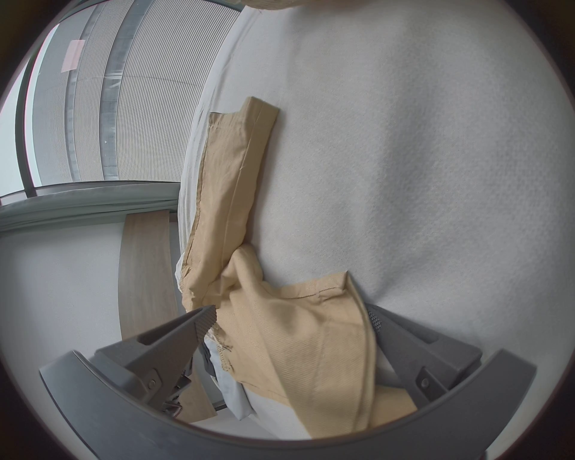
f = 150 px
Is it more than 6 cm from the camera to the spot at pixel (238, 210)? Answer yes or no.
Yes.
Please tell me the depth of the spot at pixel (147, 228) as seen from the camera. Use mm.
About 960 mm.
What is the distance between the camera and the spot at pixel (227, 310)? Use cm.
About 17.5 cm.
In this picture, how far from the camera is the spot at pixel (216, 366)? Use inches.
About 13.4 in.
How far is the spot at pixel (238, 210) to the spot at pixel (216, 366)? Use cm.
About 49.8 cm.
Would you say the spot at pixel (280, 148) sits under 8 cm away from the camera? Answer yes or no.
No.
